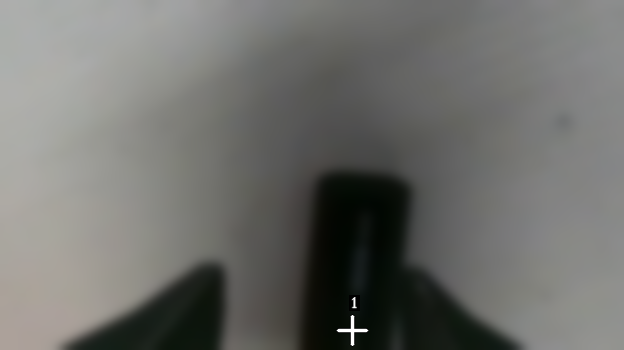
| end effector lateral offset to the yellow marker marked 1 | right: 11 millimetres |
